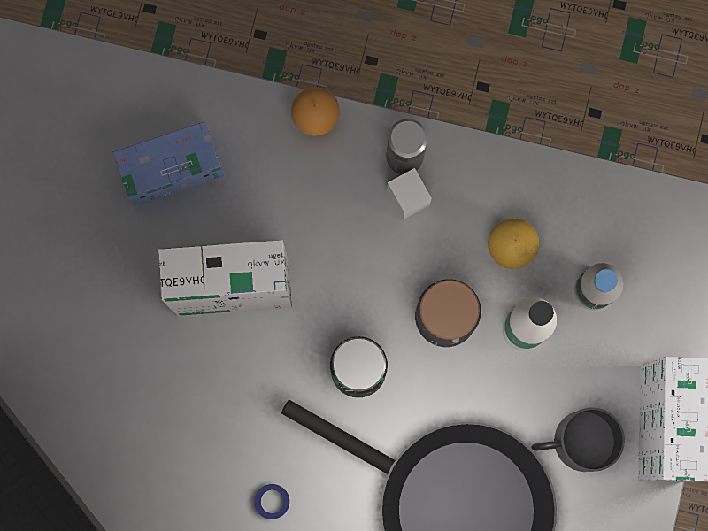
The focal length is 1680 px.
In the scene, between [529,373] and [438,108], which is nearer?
[529,373]

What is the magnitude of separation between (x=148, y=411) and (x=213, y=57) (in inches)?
42.46

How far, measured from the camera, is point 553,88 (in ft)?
10.567

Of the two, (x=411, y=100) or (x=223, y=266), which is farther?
(x=411, y=100)

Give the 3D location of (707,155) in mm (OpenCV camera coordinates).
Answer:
(675, -210, 3204)

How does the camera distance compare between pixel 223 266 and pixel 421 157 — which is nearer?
pixel 223 266

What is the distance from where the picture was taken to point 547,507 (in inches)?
90.08

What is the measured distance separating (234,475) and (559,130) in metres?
1.183

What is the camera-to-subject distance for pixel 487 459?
2.324 m

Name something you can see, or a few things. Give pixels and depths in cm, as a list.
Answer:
- box [225, 278]: 214.3 cm
- block [409, 194]: 231.4 cm

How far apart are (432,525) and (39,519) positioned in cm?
54.0

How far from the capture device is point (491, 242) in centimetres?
231.9

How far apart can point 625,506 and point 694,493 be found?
84.6cm

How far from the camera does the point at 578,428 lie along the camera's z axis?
2.329 m

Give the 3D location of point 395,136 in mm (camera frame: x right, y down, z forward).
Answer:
(55, -173, 2251)

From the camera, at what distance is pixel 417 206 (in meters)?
2.319

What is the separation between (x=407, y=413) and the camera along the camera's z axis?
2336 millimetres

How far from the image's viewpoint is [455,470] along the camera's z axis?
2.322 metres
